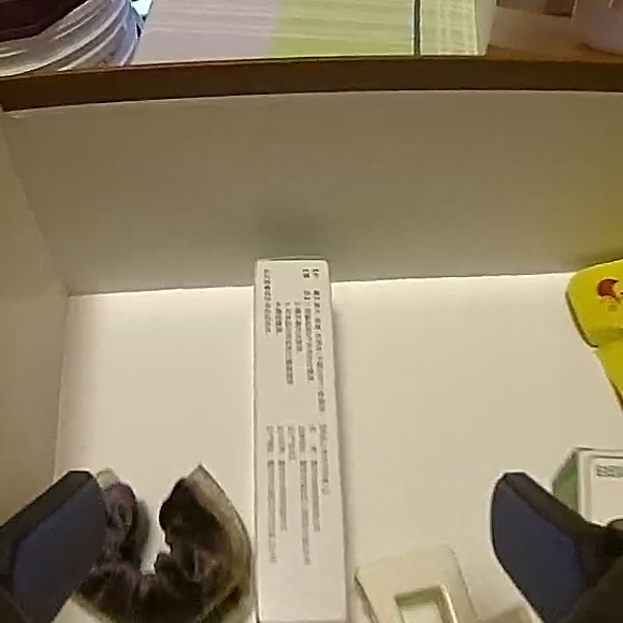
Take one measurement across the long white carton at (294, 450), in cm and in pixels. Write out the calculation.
Actual span ~ 2.5 cm
Edges: (252, 452), (340, 448)
Apparent span = sqrt((340 - 252)**2 + (452 - 448)**2) = 88 px
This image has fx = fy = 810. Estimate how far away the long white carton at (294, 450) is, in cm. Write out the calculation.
Depth = focal length * actual span / apparent span = 810 * 2.5 / 88 = 23.0 cm
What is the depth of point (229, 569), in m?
0.214
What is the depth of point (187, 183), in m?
0.242
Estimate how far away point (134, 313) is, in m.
0.291
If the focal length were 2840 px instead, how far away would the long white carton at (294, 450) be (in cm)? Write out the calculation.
Depth = focal length * actual span / apparent span = 2840 * 2.5 / 88 = 80.7 cm
